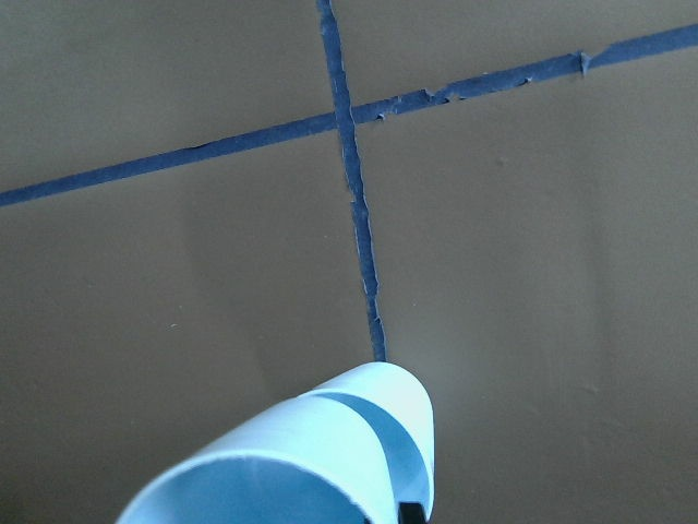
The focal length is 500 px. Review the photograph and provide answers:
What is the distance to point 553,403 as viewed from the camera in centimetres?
26.7

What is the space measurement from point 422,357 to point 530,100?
0.486 feet

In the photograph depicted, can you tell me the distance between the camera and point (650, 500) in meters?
0.26

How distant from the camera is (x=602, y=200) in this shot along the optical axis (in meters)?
0.25

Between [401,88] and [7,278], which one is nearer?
[401,88]

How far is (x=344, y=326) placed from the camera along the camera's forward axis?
11.64 inches

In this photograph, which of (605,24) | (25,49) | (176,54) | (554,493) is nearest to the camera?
(605,24)

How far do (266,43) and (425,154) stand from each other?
0.12m

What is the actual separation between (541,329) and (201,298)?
0.667 feet

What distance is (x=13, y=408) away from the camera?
0.37 m

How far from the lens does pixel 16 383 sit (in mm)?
370

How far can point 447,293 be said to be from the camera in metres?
0.28

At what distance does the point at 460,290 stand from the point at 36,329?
29.9 cm

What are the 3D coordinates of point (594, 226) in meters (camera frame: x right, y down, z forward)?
(0.123, -0.017, 0.254)

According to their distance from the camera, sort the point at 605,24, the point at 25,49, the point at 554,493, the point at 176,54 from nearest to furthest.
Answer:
the point at 605,24, the point at 554,493, the point at 176,54, the point at 25,49

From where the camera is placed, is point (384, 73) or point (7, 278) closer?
point (384, 73)

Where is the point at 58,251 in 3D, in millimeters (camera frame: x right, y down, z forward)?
(-203, -6, 349)

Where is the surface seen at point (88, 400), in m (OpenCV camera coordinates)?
(-0.183, 0.098, 0.352)

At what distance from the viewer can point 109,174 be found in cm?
33.2

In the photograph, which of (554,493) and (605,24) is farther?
(554,493)

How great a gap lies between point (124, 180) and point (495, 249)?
237mm

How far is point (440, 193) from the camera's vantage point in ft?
0.90

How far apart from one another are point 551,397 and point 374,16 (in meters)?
0.23
